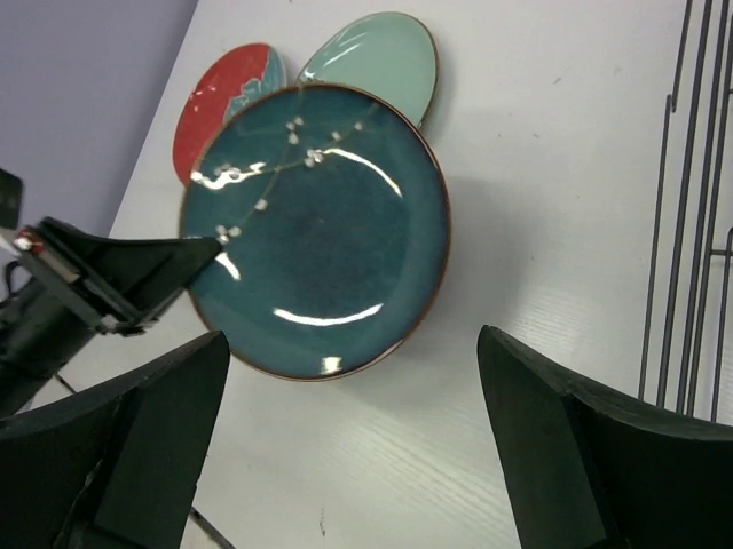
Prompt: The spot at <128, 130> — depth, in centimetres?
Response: 74.5 centimetres

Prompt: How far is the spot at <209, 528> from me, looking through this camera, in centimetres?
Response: 46.3 centimetres

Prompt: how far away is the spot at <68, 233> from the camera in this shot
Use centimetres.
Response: 31.6 centimetres

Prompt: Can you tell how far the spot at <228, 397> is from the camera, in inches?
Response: 19.5 inches

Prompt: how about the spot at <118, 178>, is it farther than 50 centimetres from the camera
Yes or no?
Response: Yes

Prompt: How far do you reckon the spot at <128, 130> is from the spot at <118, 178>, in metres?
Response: 0.082 metres

